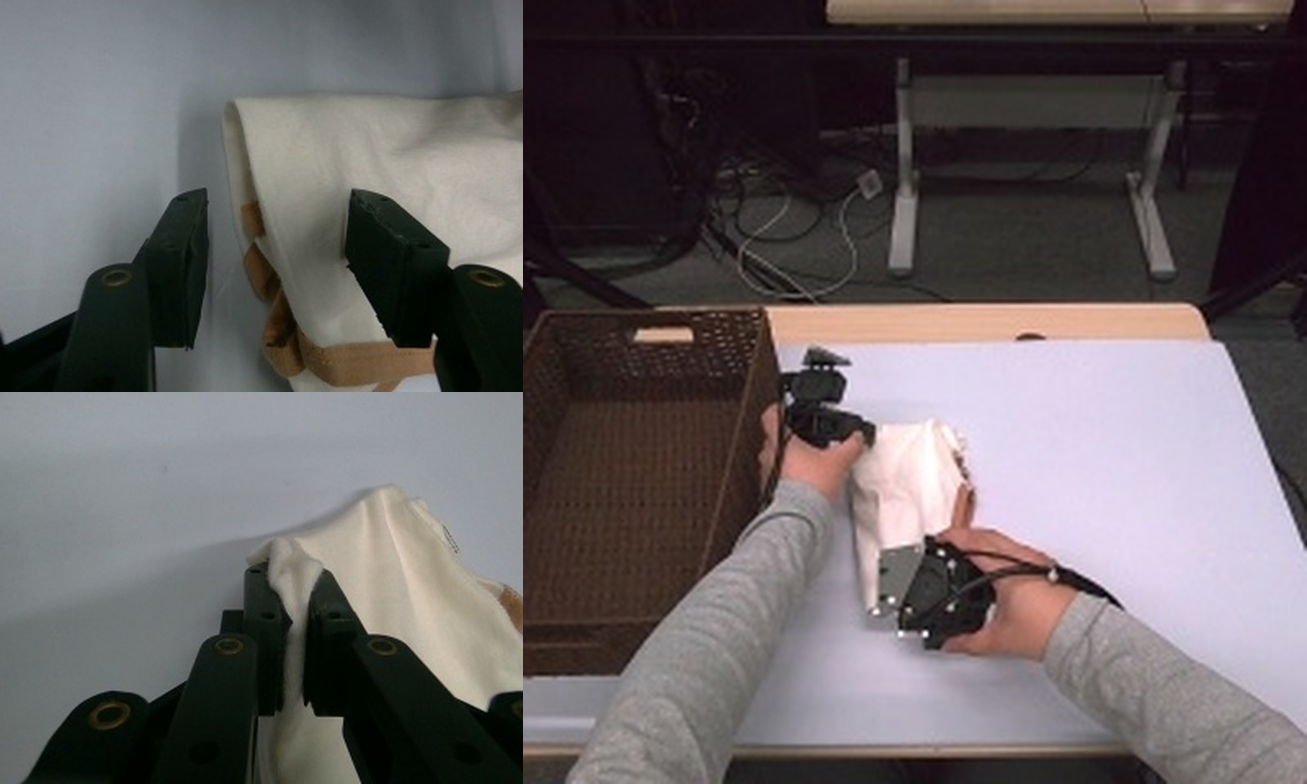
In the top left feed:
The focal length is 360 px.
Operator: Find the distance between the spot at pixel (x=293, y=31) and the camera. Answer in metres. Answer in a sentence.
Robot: Seen from the camera, the spot at pixel (x=293, y=31) lies at a depth of 0.147 metres.
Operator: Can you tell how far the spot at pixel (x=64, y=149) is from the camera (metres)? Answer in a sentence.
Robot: Looking through the camera, the spot at pixel (x=64, y=149) is about 0.109 metres away.
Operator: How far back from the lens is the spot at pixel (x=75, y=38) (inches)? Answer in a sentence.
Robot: Looking through the camera, the spot at pixel (x=75, y=38) is about 4.5 inches away.
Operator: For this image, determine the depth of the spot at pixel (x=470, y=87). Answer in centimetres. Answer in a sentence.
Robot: From the lens, the spot at pixel (x=470, y=87) is about 18.5 centimetres away.
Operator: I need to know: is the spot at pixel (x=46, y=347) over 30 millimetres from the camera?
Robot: Yep.
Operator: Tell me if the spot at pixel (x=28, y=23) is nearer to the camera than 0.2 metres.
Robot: Yep.
